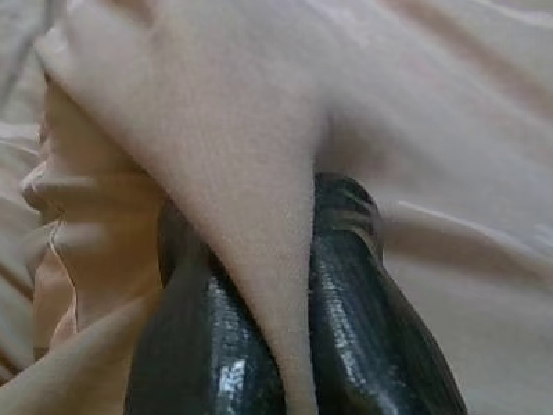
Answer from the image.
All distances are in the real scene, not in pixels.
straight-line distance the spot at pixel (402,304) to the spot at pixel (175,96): 5 centimetres
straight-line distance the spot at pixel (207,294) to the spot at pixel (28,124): 33 centimetres
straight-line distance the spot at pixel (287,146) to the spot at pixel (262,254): 2 centimetres
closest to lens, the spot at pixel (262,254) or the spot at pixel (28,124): the spot at pixel (262,254)
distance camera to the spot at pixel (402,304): 6 centimetres
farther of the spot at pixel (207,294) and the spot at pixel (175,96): the spot at pixel (175,96)
